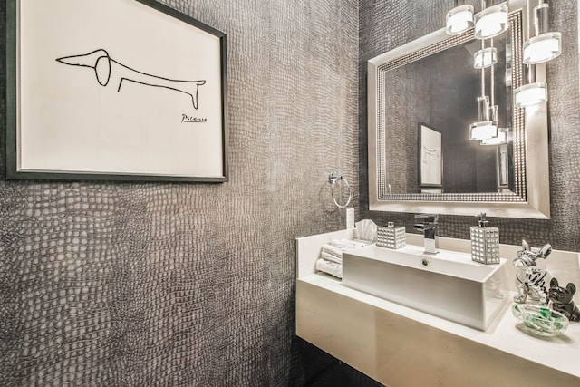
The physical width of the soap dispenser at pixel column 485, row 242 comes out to 92 mm.
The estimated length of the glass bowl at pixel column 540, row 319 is 153 mm.
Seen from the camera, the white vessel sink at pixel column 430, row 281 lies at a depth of 939 mm.
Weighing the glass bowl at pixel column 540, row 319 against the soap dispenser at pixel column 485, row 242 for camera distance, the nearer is the glass bowl.
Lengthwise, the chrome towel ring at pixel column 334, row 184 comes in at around 170 mm.
